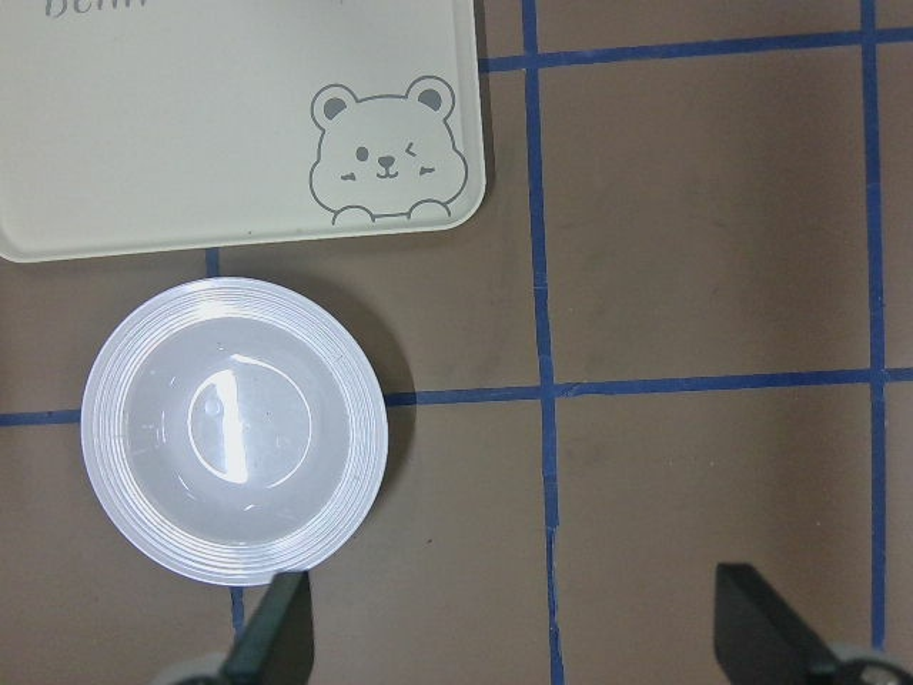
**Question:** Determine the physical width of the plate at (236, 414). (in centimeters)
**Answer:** Probably around 22.2 cm.

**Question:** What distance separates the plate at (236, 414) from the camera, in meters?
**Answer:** It's about 0.502 m away.

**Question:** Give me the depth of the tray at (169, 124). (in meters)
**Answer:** 0.493 m, roughly.

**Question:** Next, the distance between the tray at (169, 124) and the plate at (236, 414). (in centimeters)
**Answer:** They're about 22.2 cm apart.

